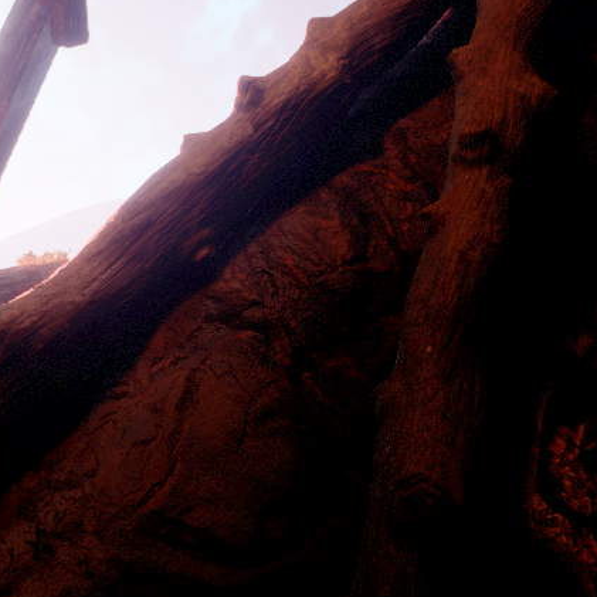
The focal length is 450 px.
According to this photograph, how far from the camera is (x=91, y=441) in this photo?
75.2 inches

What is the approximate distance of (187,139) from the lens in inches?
79.8

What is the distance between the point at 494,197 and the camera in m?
1.72

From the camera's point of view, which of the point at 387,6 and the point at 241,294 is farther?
the point at 387,6

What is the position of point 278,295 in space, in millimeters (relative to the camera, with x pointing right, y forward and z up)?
(-89, 2017, 19)

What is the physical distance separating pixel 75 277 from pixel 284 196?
1.03m

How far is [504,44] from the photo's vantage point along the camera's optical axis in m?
1.96

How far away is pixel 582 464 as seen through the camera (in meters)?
2.10

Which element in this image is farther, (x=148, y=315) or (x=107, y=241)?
(x=148, y=315)

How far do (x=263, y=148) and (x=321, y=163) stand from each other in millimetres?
432

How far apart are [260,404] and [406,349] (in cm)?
63

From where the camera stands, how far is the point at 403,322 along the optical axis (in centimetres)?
182

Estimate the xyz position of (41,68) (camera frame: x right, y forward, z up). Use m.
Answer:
(-1.47, 2.40, 1.31)

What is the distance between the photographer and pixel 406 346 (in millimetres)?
1743

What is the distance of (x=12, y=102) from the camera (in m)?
2.28

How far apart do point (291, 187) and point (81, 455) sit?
151cm

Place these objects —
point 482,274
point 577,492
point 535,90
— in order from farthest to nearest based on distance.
point 577,492
point 535,90
point 482,274

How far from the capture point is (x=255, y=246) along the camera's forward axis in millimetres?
2126

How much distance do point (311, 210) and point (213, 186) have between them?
0.51 meters

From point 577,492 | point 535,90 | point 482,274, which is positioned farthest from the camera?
point 577,492

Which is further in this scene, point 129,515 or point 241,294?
point 241,294

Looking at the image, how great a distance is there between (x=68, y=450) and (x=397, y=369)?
4.51 feet

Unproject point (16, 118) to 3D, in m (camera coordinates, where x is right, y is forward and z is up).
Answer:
(-1.56, 2.35, 0.99)
